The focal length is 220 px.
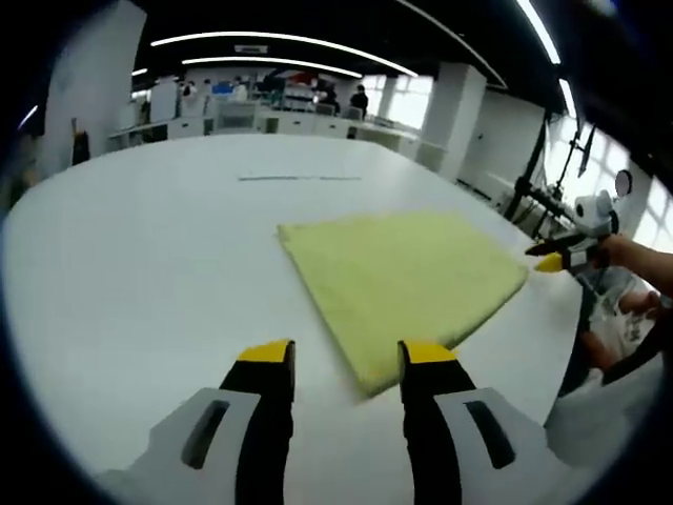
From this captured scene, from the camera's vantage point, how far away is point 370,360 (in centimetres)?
16.0

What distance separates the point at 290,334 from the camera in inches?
6.65

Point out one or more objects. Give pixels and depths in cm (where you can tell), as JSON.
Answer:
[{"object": "garment", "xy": [406, 282], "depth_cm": 24.8}, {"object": "white table", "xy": [137, 274]}]

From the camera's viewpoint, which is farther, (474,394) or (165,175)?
(165,175)

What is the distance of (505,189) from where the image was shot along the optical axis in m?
1.689

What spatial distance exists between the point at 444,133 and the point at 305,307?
15.155ft

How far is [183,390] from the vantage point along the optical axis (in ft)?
0.331

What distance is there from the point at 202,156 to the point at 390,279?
0.597m

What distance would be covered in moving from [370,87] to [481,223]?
7.069 m

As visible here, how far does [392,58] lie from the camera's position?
13.220 feet

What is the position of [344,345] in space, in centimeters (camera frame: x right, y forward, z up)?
(-0.1, 16.8, -7.9)

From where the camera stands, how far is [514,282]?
0.296m

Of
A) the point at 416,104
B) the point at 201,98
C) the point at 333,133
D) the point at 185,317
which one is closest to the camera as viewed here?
the point at 185,317

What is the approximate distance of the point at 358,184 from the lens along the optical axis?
0.490 meters

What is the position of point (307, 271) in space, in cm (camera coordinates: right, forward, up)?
(-4.0, 22.7, -2.6)

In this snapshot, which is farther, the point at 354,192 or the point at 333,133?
the point at 333,133

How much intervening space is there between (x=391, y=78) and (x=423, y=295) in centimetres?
692.4

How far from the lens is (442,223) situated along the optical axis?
15.82 inches
